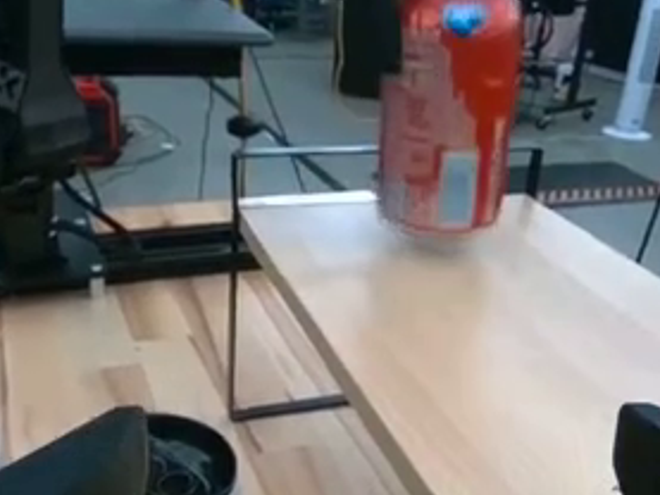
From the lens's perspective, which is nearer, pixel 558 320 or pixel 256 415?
pixel 558 320

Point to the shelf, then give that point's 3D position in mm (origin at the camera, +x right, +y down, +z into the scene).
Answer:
[563, 391], at (90, 56, 299)

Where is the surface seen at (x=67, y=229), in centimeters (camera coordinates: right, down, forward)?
(-23.6, -1.5, 69.6)

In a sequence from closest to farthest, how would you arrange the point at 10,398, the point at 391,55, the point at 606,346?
the point at 606,346 → the point at 391,55 → the point at 10,398

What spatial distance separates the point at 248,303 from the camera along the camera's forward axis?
65.8 cm

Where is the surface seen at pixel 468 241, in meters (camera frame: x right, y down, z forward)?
(0.077, -0.003, 0.435)

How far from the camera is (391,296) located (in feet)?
1.19

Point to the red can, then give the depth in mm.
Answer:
[449, 94], 371 mm

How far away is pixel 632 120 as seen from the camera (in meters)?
4.49

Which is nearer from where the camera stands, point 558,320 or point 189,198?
point 558,320

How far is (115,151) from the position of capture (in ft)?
10.76

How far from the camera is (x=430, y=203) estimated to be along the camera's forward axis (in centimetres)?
39.6

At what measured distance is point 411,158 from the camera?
38.8 centimetres

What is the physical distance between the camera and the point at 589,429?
0.28 metres

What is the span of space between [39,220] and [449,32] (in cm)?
40.8

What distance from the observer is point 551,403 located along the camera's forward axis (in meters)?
0.29

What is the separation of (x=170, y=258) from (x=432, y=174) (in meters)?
0.36

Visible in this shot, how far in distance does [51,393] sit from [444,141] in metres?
0.32

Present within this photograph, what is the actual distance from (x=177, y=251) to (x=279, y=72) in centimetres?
424.5
